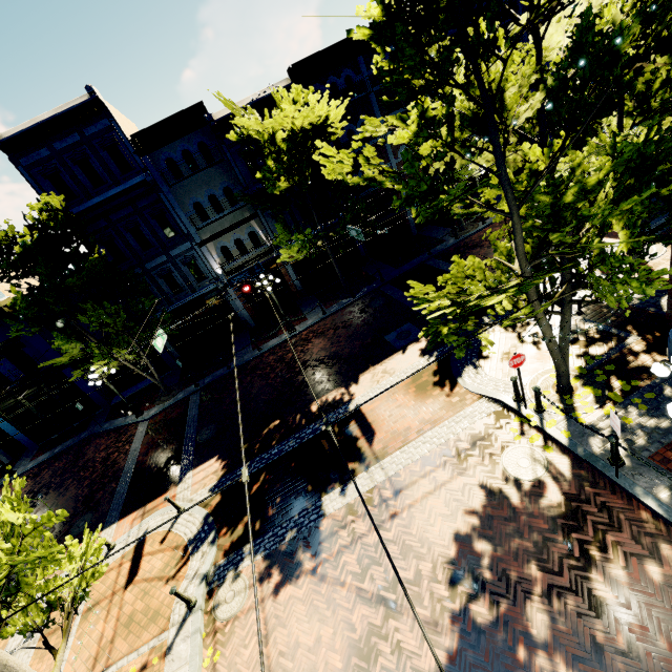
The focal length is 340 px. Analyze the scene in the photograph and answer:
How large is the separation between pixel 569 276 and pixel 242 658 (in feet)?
36.8

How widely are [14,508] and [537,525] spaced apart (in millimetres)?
9018

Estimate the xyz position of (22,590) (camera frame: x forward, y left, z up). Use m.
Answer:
(4.76, 4.44, -3.61)

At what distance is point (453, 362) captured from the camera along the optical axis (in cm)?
1208

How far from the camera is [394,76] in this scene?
5.08 metres

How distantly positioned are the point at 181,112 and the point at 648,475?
22986 mm

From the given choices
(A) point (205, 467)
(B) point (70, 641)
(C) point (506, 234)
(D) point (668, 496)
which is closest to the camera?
(D) point (668, 496)

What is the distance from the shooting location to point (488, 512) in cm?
770

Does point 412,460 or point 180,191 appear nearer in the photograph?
point 412,460

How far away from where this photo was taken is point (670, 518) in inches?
245

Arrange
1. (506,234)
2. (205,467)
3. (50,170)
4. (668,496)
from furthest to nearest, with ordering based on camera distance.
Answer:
(50,170), (205,467), (506,234), (668,496)

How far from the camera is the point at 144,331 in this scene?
63.2ft

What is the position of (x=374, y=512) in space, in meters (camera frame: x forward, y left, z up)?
(8.84, -1.01, -4.65)

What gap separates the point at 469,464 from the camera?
8.81 metres

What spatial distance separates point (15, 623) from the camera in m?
6.41

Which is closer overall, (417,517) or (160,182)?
(417,517)

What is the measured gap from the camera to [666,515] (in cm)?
628

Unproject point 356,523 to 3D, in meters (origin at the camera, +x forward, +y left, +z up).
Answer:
(8.80, -0.54, -4.91)

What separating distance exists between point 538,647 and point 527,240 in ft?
27.0

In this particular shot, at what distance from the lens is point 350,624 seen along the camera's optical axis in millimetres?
7090

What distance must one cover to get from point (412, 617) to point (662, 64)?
9319 mm

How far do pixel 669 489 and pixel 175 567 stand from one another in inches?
489

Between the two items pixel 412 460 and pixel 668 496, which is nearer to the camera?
pixel 668 496
